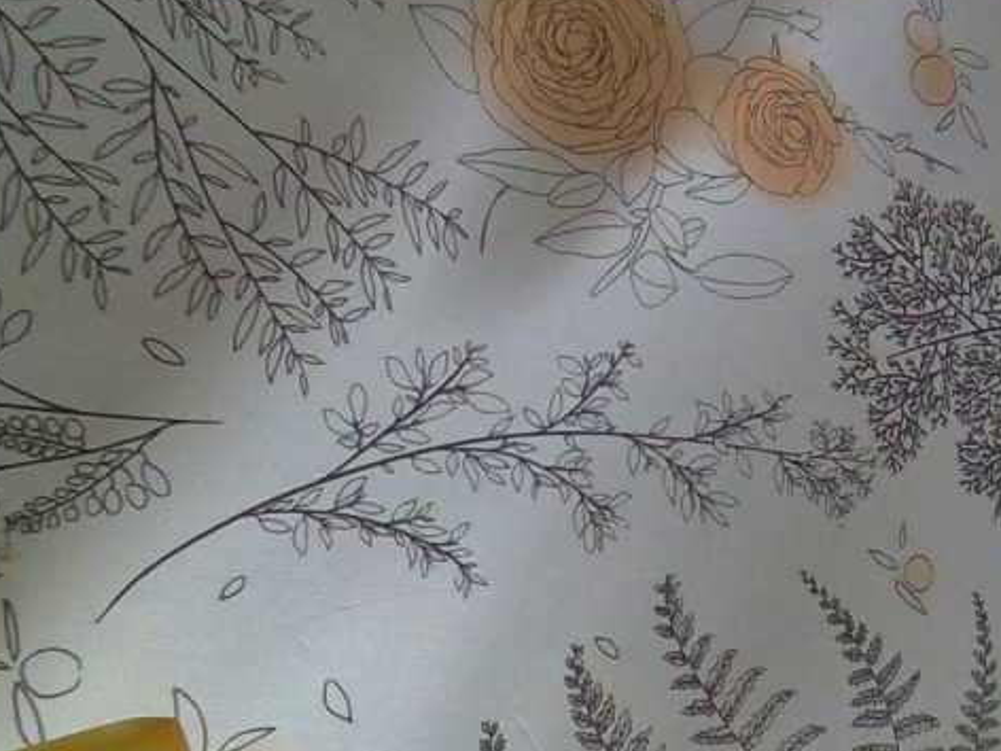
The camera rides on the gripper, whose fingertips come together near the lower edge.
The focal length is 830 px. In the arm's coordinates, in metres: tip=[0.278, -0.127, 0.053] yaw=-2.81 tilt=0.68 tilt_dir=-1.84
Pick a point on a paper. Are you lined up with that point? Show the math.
Paper: pixel (596, 393)
Spot straight below the gripper: (500, 691)
Gap right in the image ≈ 0.016 m
Gap up in the image ≈ 0.047 m
Image right, in the arm's axes = (cos(yaw), sin(yaw)) = (cos(-2.81), sin(-2.81)) = (-0.946, -0.326)
Image up, in the arm's axes = (-sin(yaw), cos(yaw)) = (0.326, -0.946)
Move = gap right · image right + gap up · image up = 0.016 · (-0.946, -0.326) + 0.047 · (0.326, -0.946) = (0.000, -0.050) m
Target = tip + move = (0.278, -0.127) + (0.000, -0.050) = (0.278, -0.177) m
Distance to move = √(0.000² + (-0.050)²) = 0.050 m
Lined up (within 0.02 m)? 0.050 ≥ 0.02, so no
